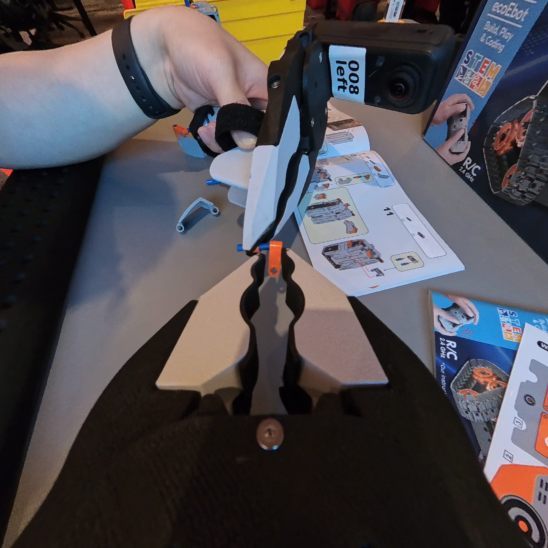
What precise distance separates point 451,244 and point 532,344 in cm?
9.5

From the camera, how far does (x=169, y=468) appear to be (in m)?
0.045

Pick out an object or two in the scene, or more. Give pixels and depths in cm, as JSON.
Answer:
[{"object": "orange connector", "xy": [274, 258], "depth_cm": 14.6}, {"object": "grey desk", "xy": [124, 267], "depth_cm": 21.9}, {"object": "blue pin", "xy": [240, 248], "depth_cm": 15.6}, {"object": "open instruction booklet", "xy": [370, 225], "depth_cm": 23.0}]

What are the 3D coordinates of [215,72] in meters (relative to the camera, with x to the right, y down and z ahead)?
(-0.040, -0.138, 0.157)

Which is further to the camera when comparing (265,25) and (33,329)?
(265,25)

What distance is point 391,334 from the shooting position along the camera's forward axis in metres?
0.079

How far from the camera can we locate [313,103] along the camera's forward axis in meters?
0.169

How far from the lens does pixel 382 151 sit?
0.967ft

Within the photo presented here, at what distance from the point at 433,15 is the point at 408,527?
3.609m

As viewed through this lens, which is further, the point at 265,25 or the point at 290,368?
the point at 265,25

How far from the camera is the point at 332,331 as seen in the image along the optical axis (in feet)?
0.263

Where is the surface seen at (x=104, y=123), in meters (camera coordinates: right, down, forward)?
(-0.164, -0.146, 0.223)

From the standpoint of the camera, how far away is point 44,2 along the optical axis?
2282 mm

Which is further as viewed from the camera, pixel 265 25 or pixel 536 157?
pixel 265 25

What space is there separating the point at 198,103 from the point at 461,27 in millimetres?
2634

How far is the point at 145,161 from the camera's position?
309 mm

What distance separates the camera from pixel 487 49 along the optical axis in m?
0.208

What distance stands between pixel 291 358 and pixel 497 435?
0.159 m
